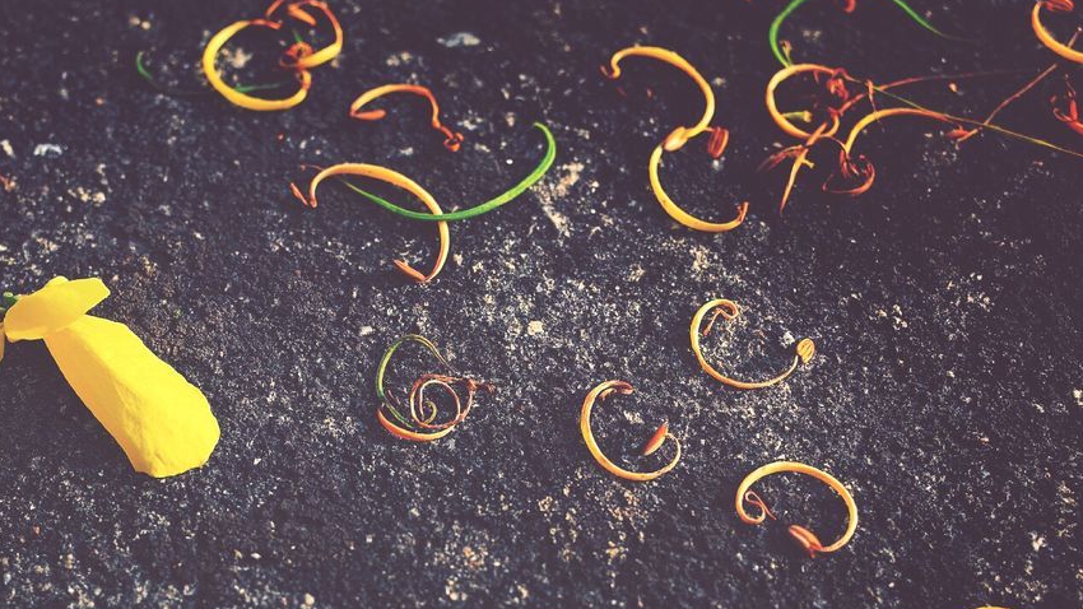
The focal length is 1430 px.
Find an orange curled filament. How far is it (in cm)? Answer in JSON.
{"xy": [396, 184], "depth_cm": 18.4}
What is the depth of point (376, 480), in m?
0.17
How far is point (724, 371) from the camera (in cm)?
17.5
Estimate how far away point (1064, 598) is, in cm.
16.3
